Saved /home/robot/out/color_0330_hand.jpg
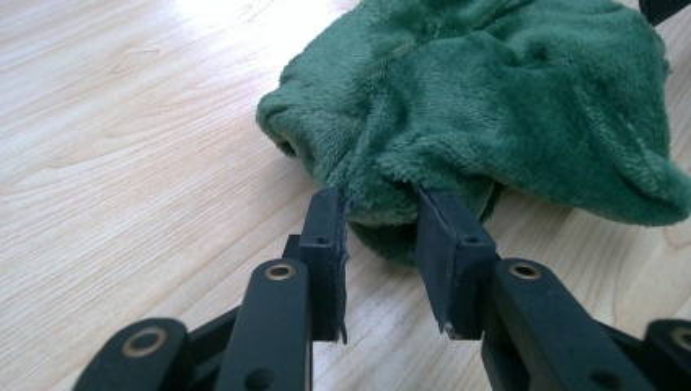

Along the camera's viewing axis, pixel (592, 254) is 14.4 centimetres out.
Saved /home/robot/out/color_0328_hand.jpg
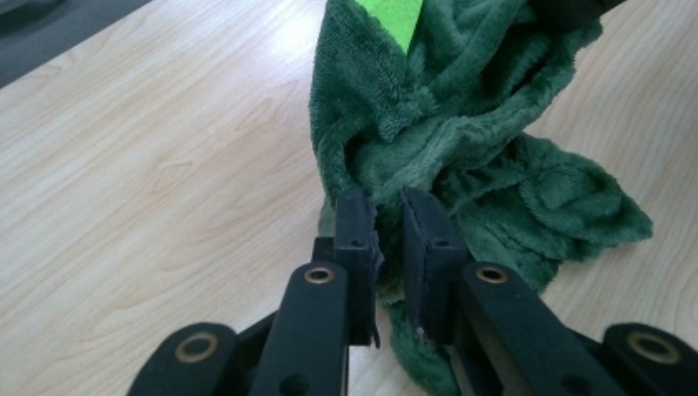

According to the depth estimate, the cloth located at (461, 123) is 11.4 centimetres from the camera.
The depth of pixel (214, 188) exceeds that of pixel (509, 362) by 18.2 centimetres.
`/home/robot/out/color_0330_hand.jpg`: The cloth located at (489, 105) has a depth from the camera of 11.7 centimetres.
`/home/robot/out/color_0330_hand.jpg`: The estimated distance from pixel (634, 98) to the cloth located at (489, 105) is 4.8 centimetres.
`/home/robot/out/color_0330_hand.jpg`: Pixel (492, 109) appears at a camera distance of 11.7 centimetres.
